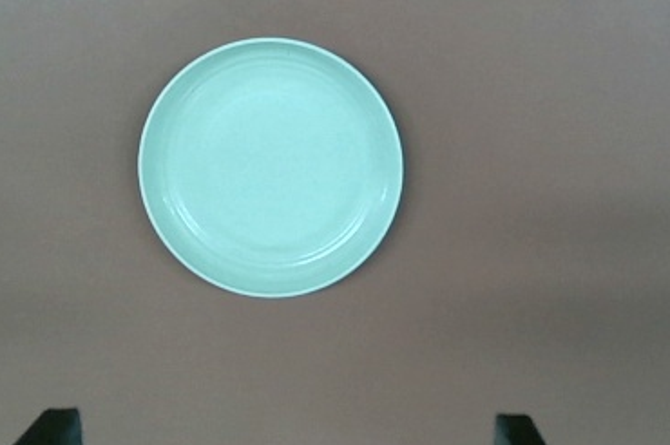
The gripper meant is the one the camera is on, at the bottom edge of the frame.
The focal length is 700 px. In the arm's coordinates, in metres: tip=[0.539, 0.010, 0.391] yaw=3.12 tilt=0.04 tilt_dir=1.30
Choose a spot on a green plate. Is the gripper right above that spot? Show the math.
Green plate: pixel (270, 145)
Spot straight below the gripper: (327, 174)
Offset right in the image ≈ -0.045 m
Offset up in the image ≈ 0.023 m
Image right, in the arm's axes = (cos(yaw), sin(yaw)) = (cos(3.12), sin(3.12)) = (-1.000, 0.022)
Image up, in the arm's axes = (-sin(yaw), cos(yaw)) = (-0.022, -1.000)
Move = offset right × image right + offset up × image up = -0.045 × (-1.000, 0.022) + 0.023 × (-0.022, -1.000) = (0.044, -0.024) m
New position = tip + move = (0.539, 0.010) + (0.044, -0.024) = (0.583, -0.014) m
Distance to move = √(0.044² + (-0.024)²) = 0.050 m
Lined up (within 0.02 m)? 0.050 ≥ 0.02, so no
